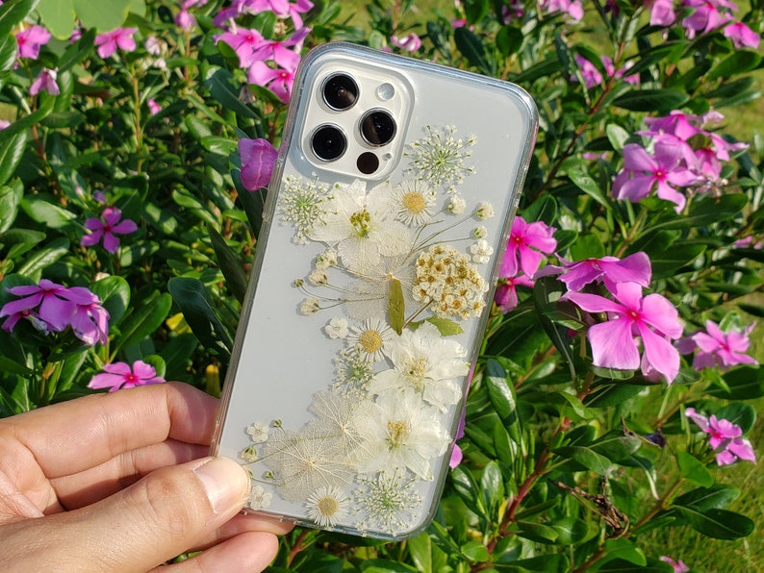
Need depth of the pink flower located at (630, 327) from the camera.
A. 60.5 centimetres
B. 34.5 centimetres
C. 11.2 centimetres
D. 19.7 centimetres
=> B
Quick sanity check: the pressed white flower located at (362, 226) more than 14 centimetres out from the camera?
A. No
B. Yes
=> B
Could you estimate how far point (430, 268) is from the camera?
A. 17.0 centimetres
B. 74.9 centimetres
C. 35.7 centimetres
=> C
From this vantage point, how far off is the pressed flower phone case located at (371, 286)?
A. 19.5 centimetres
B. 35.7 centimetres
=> B
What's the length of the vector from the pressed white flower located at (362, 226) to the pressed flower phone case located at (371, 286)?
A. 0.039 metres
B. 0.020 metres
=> B
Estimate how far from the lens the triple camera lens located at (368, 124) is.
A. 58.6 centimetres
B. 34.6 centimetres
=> B
